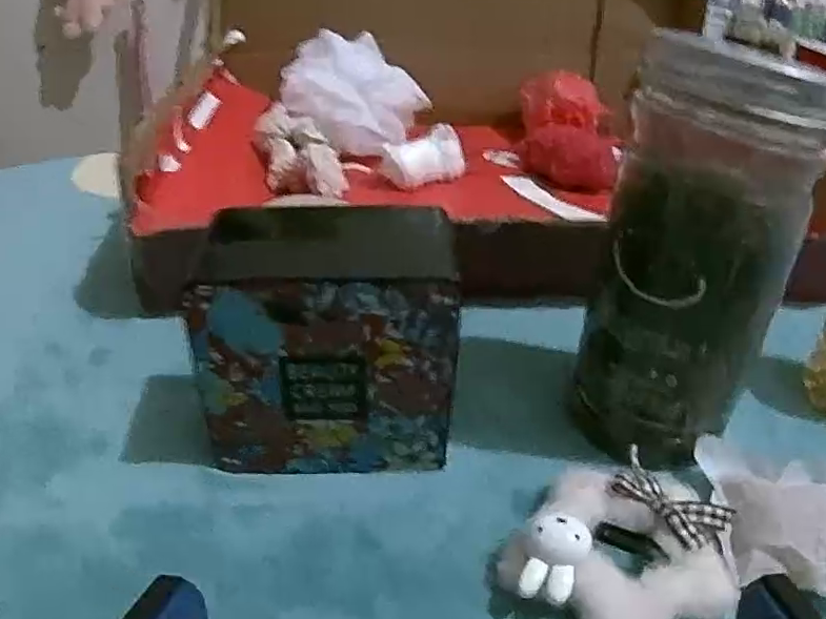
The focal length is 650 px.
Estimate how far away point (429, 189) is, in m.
0.348
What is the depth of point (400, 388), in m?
0.167
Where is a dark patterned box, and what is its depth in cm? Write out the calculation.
Position in the image: (324, 318)
Endpoints: (190, 339), (458, 339)
Span in the image = 458 - 190 = 268 px
Actual span ≈ 6.6 cm
Depth = focal length * actual span / span in the image = 650 * 6.6 / 268 = 16.0 cm
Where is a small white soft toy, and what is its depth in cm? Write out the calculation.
Position in the image: (559, 541)
Endpoints: (544, 598), (566, 513)
Span in the image = sqrt((566 - 544)^2 + (598 - 513)^2) = 88 px
Actual span ≈ 2.1 cm
Depth = focal length * actual span / span in the image = 650 * 2.1 / 88 = 15.5 cm
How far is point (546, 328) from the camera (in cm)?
25.5
